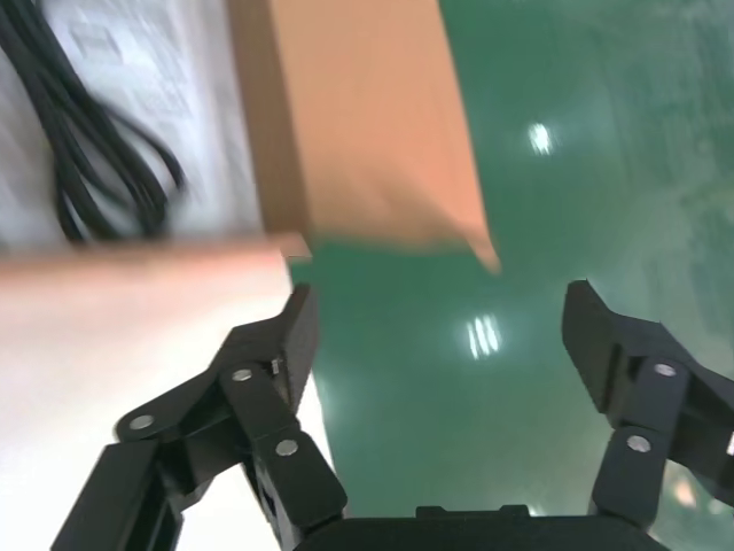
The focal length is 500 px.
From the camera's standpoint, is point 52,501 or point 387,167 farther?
point 387,167

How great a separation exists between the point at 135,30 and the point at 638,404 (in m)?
0.299

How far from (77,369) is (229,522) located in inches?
4.69

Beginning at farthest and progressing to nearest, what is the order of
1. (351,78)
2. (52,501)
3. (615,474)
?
(351,78) → (52,501) → (615,474)

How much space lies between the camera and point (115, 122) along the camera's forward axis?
0.874 feet

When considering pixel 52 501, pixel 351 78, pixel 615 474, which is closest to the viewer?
pixel 615 474

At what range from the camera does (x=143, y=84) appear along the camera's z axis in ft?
0.914

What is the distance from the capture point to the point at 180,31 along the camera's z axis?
0.963 feet

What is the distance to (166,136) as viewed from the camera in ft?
0.935

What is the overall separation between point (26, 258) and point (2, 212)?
0.93 inches

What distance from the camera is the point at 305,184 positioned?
28.7 cm

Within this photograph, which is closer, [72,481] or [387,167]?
[72,481]

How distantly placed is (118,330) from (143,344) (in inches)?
0.58

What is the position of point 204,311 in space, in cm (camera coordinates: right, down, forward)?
(-9.4, 2.1, 30.4)

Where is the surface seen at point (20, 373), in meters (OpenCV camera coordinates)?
(-0.160, 0.046, 0.247)

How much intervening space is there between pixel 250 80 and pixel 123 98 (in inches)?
2.82

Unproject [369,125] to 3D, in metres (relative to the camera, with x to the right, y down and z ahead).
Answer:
(0.003, -0.099, 0.332)

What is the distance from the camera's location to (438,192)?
366 mm

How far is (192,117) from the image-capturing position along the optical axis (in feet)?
0.967

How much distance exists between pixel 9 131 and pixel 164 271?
94mm

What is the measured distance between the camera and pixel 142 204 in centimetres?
27.3

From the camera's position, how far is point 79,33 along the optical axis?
0.857ft

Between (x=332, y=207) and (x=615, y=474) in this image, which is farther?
(x=332, y=207)
